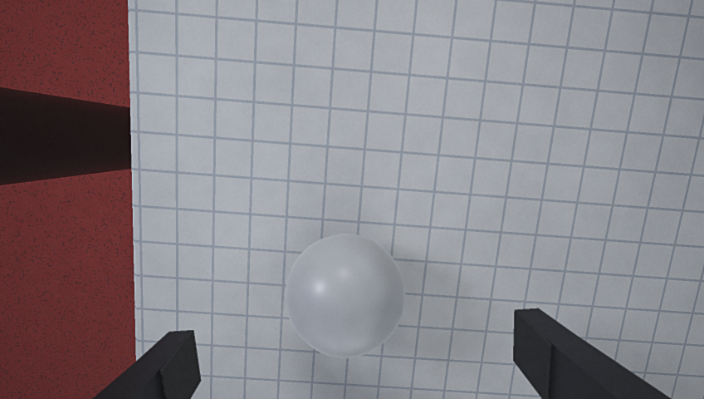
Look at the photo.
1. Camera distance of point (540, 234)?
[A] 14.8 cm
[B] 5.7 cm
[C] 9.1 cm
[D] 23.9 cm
[A] 14.8 cm
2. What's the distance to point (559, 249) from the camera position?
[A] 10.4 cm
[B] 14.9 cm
[B] 14.9 cm
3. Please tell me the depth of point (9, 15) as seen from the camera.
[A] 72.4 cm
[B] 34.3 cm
[A] 72.4 cm
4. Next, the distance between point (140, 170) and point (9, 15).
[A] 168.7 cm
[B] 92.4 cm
[B] 92.4 cm
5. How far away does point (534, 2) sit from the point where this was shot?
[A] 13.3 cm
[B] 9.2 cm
[A] 13.3 cm
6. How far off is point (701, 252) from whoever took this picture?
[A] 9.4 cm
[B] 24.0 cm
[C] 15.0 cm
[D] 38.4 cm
[C] 15.0 cm
